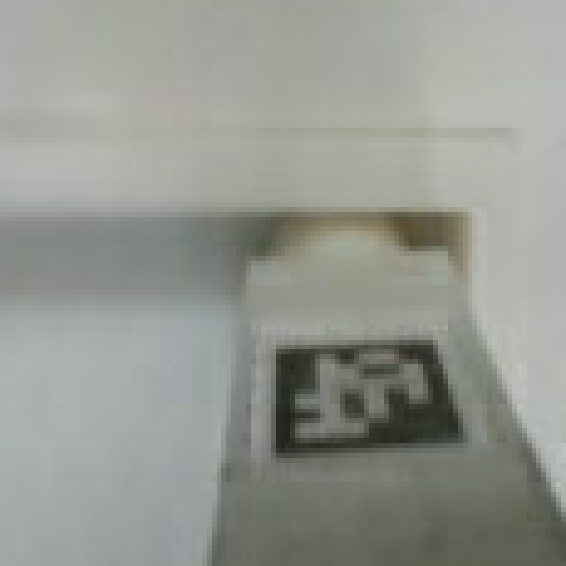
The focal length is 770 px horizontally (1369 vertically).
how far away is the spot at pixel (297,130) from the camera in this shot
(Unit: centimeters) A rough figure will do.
approx. 12cm
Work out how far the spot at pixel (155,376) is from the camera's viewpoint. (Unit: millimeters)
approx. 154mm
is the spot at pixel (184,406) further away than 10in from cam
no
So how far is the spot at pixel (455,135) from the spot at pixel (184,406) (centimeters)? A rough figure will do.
approx. 6cm
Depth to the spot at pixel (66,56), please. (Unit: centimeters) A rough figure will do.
approx. 12cm
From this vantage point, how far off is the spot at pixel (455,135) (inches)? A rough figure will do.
approx. 5in
